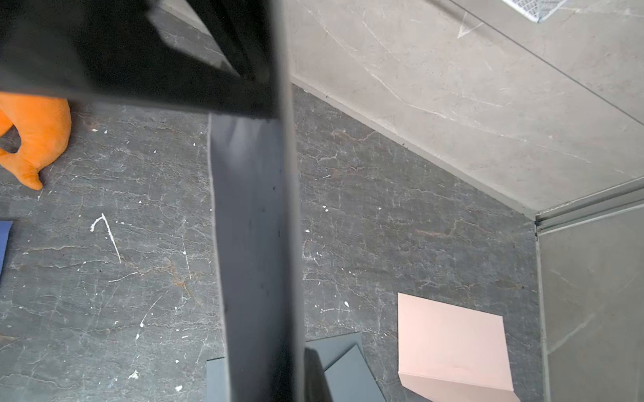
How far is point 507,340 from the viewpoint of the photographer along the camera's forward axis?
497mm

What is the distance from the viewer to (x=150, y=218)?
0.355 m

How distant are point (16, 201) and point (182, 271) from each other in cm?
21.3

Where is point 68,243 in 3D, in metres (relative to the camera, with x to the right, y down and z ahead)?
(-0.316, 0.050, 0.311)

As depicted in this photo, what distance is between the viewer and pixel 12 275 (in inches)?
11.08

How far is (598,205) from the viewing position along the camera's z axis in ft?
1.945

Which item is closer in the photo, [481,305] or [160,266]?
[160,266]

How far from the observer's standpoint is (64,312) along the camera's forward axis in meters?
0.286

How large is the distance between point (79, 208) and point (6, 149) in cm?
10.8

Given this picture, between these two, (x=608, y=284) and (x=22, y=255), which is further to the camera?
(x=608, y=284)

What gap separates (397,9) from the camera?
424mm

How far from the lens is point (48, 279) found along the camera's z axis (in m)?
0.292

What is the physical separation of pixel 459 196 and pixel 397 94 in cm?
24.1

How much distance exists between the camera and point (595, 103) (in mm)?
452

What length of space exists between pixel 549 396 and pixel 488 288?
9.31 inches

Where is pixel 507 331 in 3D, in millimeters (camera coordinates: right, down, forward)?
(340, 225, 505)

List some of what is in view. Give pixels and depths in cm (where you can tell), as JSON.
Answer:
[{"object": "grey sheet", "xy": [349, 385], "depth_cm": 36.7}, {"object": "dark stone floor", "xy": [104, 321], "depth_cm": 29.7}, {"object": "pink envelope", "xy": [450, 349], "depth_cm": 44.6}, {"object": "blurred black mechanism", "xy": [104, 53]}, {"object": "orange plush toy", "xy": [30, 131], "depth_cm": 30.8}]

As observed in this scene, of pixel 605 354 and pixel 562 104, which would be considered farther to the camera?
pixel 605 354
